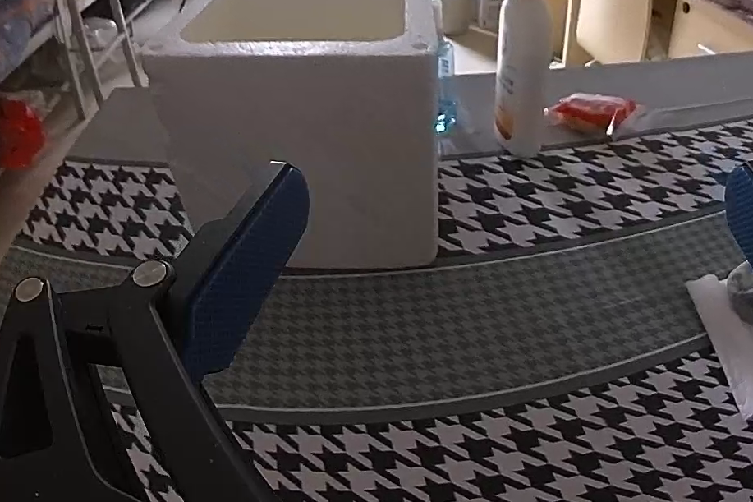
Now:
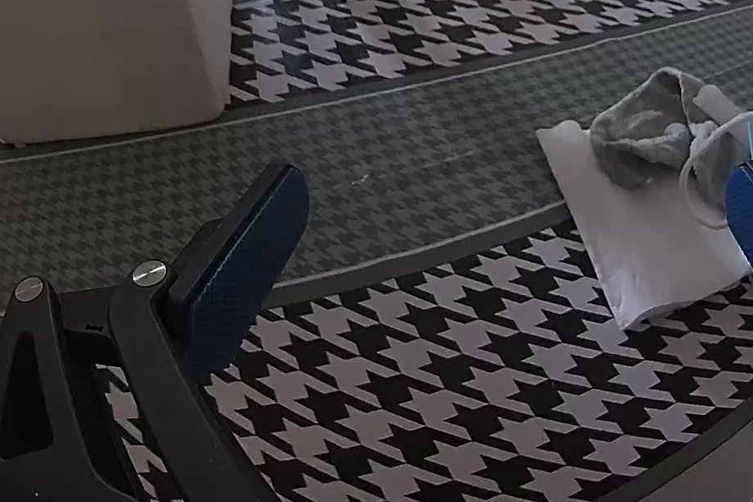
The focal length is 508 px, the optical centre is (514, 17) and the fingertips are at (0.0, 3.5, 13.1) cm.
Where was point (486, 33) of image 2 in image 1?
[641, 201]
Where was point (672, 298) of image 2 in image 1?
out of view
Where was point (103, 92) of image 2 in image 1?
[333, 238]
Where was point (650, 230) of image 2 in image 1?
out of view
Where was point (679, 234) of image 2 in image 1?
out of view
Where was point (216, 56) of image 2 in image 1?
[434, 217]
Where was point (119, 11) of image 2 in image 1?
[369, 184]
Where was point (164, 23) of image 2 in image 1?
[407, 196]
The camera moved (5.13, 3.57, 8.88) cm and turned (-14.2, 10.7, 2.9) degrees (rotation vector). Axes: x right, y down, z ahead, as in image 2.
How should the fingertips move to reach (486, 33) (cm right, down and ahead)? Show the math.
Same point in image 1: (641, 201)
Lens distortion: too large to triangulate
Estimated depth ≈ 33.8 cm
Right of the camera = (x − centre x) × depth ÷ focal length = (486 − 514) × 33.8 ÷ 508 = -1.9 cm
Down from the camera = (y − centre y) × depth ÷ focal length = (33 − 17) × 33.8 ÷ 508 = 1.1 cm
From the fingertips = (right, down, depth) − fingertips = (-1.9, 1.1, 33.8) − (0.0, 3.5, 13.1) = (-1.9, -2.4, 20.7) cm
Between the fingers? no
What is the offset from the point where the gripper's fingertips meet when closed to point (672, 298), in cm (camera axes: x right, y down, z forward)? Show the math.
Same point in image 1: out of view, so can't triangulate
Estimated depth ≈ 17.4 cm
Right of the camera ≈ 6.3 cm
Down from the camera ≈ 11.3 cm
From the fingertips = (right, down, depth) − fingertips = (6.3, 11.3, 17.4) − (0.0, 3.5, 13.1) = (6.3, 7.8, 4.3) cm
Between the fingers? no
